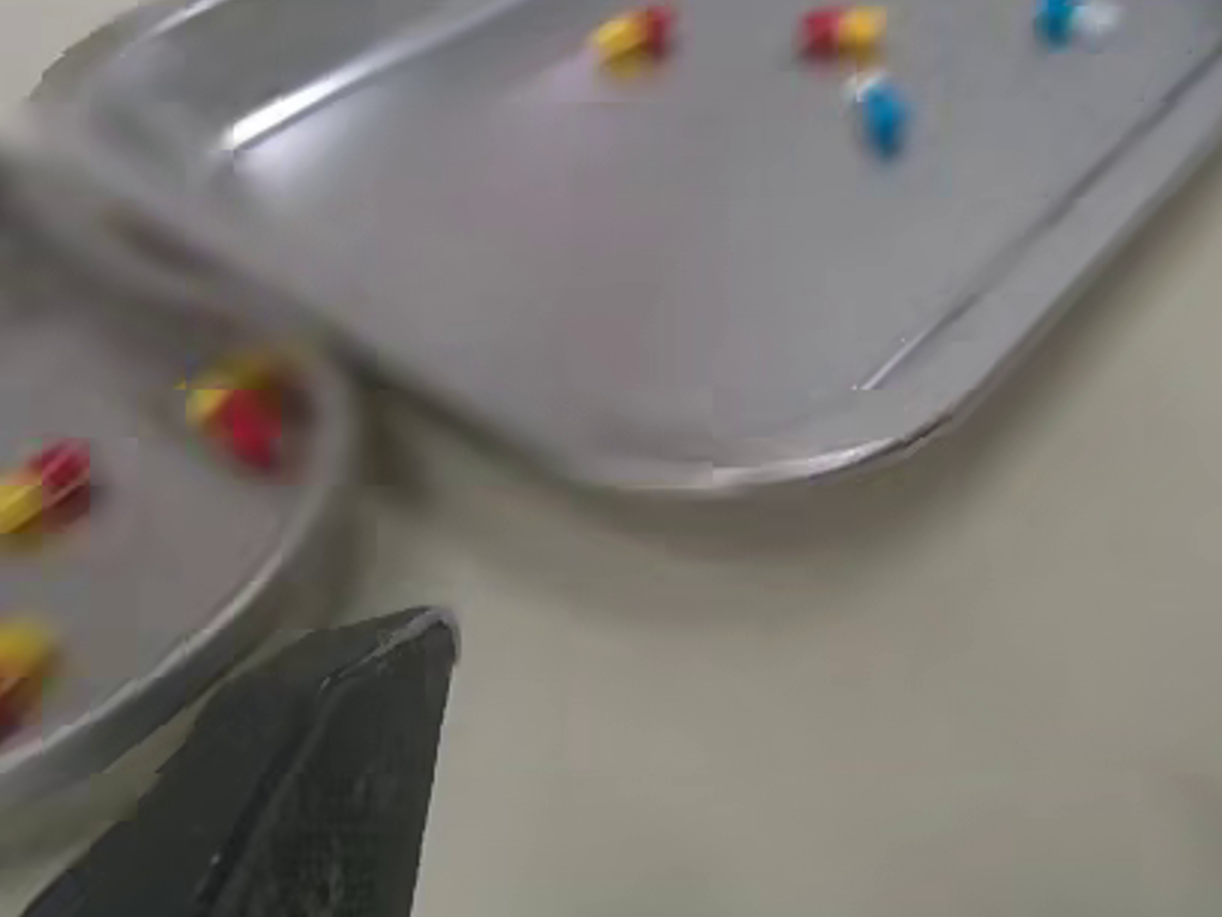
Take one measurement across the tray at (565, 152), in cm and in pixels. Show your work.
Actual span: about 20.9 cm
Edges: (67, 152), (1205, 152)
Span in the image = 1205 - 67 = 1138 px
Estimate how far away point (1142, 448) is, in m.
0.190
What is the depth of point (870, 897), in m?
0.142
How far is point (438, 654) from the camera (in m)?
0.098
